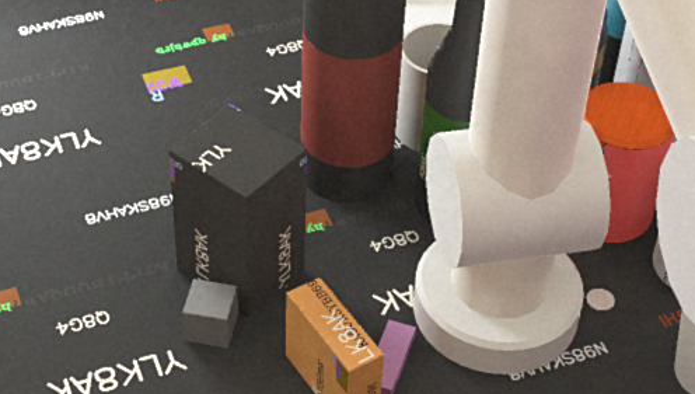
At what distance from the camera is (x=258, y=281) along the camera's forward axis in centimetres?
105.1

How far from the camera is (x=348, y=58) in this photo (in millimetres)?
1049

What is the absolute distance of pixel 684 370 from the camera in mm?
1027

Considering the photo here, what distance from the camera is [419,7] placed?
4.293 feet

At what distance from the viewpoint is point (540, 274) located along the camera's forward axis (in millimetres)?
1009

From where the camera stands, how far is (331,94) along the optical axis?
1078 millimetres

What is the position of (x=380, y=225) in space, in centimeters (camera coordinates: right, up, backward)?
(2.6, -2.2, -114.1)

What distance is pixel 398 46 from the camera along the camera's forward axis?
3.501 ft

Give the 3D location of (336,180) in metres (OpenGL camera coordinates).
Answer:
(-0.008, 0.013, -1.139)

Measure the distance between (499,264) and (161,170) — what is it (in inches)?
12.68

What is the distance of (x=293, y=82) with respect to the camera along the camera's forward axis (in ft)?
4.127

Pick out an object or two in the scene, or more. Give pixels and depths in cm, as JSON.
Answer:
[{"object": "block", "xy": [395, 354], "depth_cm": 103.6}, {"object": "box", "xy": [240, 206], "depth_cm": 98.8}, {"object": "cube", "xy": [210, 313], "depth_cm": 102.8}]

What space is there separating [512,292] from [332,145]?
194 millimetres
